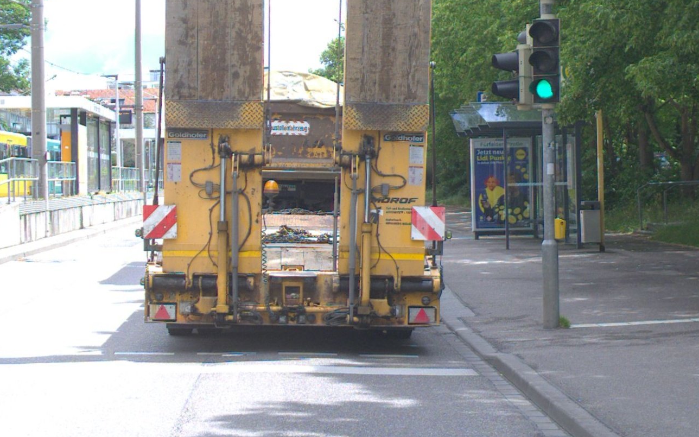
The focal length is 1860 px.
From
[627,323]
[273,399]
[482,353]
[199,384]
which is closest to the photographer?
[273,399]

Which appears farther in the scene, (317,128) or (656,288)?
(317,128)

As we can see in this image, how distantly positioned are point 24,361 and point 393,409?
430 cm

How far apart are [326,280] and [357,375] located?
129 cm

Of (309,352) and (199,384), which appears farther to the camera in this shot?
(309,352)

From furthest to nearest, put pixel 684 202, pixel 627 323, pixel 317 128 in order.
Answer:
pixel 684 202 → pixel 317 128 → pixel 627 323

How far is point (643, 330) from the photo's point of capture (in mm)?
17569

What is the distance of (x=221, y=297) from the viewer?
1551 centimetres

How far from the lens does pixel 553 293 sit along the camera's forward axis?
22.3 metres

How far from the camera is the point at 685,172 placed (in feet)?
147

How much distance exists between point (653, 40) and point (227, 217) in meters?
7.97

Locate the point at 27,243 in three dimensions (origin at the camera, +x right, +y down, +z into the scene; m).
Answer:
(-6.39, 0.50, 36.74)

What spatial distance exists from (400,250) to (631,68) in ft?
34.3

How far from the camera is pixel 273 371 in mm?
14473

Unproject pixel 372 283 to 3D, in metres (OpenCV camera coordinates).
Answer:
(0.19, 0.53, 15.31)

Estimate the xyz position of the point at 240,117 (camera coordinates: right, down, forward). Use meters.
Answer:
(-0.89, -0.82, 15.15)

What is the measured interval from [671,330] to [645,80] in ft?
26.3

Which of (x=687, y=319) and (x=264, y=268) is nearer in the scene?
(x=264, y=268)

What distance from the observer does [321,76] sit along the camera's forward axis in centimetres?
2672

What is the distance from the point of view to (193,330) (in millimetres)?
16745

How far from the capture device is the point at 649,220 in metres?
43.4

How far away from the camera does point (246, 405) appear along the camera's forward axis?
40.6ft

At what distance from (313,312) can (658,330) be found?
3780mm
